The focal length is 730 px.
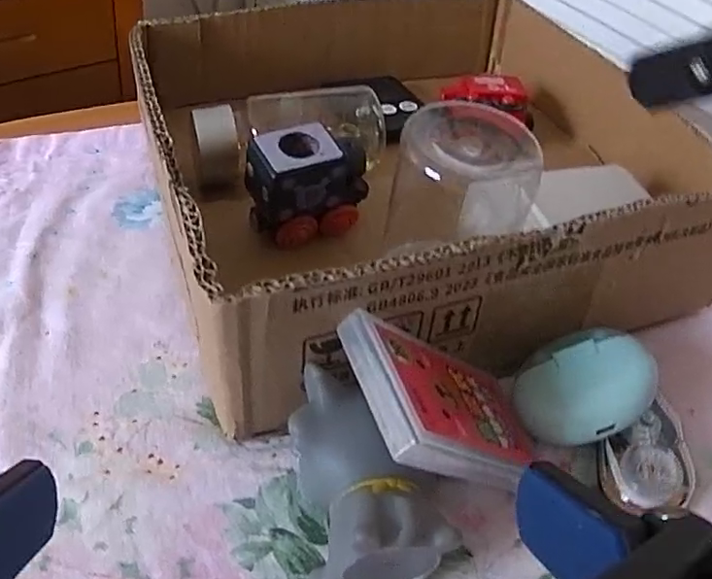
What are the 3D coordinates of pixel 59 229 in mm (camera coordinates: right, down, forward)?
(-152, -31, 351)

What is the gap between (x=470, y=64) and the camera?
0.485 m

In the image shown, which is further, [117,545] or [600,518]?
[117,545]

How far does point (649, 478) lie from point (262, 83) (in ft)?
1.042

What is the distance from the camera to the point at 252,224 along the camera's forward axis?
0.323 metres

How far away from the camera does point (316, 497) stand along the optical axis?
225 millimetres

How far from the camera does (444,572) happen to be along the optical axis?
234 mm

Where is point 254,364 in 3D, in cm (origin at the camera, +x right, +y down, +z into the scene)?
(-3.3, 2.5, 23.5)

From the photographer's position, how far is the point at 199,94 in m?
0.422

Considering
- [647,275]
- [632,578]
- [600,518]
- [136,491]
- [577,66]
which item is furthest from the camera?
[577,66]

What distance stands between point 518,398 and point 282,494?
98 mm

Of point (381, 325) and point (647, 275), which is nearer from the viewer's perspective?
point (381, 325)

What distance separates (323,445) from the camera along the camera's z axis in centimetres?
22.4

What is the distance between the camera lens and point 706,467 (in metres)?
0.271

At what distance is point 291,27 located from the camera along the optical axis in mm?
420

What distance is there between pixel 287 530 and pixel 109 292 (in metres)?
0.146

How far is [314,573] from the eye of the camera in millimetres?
230

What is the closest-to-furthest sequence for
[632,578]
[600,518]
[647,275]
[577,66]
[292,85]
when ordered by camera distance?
[632,578]
[600,518]
[647,275]
[577,66]
[292,85]

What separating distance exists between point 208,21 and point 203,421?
0.245 metres

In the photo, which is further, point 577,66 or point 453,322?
point 577,66

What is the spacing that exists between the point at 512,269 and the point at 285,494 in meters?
0.114

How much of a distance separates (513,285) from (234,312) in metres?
0.104

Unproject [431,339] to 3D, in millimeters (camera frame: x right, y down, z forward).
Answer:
(28, 18, 264)
